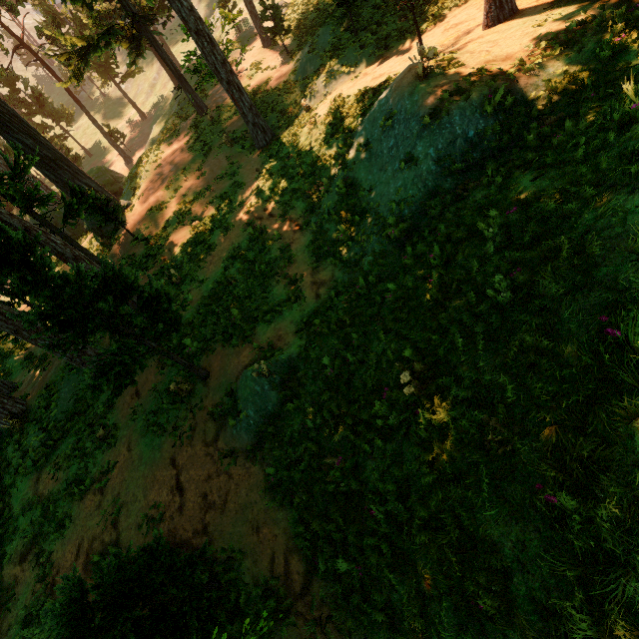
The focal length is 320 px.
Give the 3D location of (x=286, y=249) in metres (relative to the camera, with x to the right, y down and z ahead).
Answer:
(-1.28, -2.68, 12.18)

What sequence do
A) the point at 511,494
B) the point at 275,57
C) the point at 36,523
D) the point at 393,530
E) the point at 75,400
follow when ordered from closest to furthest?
1. the point at 511,494
2. the point at 393,530
3. the point at 36,523
4. the point at 75,400
5. the point at 275,57

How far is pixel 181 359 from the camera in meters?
9.49

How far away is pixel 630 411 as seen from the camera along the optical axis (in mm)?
2510

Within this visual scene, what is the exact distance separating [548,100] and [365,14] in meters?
14.2

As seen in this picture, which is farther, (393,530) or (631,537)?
(393,530)

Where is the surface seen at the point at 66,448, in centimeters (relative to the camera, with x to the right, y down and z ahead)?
(-888, 454, 1121)

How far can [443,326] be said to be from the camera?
5164 mm

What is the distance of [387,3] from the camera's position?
15539 millimetres

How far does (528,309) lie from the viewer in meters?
3.80

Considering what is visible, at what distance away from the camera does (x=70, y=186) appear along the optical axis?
53.0ft

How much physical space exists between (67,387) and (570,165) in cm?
1667

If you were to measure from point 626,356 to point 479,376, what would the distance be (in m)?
1.67

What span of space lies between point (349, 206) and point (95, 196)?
610 inches

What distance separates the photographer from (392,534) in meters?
5.06

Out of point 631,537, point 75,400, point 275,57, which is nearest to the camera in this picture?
point 631,537

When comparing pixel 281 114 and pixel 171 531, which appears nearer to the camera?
pixel 171 531

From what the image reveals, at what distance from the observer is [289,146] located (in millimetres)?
15320

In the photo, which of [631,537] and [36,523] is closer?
[631,537]

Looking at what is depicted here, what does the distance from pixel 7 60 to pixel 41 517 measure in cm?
9998

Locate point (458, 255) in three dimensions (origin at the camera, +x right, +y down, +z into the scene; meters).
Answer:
(2.54, -1.17, 5.82)

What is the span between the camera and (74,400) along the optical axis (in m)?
12.5

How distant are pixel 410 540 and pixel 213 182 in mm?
19507
